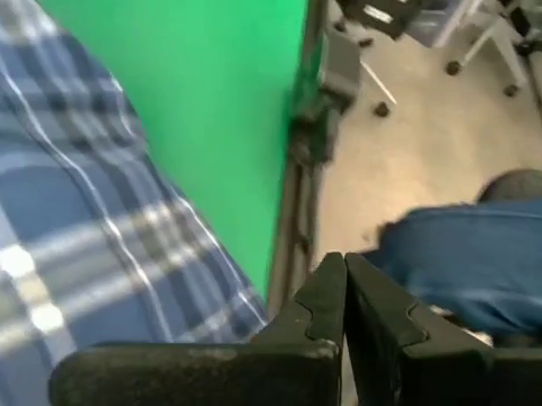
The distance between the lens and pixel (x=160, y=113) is 0.222 metres.
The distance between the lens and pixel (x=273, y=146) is 0.238 metres.
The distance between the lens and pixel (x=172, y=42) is 0.246 metres.
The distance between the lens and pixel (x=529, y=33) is 1.970 metres.
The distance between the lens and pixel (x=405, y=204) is 1.341 metres.
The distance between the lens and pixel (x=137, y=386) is 0.037 metres.
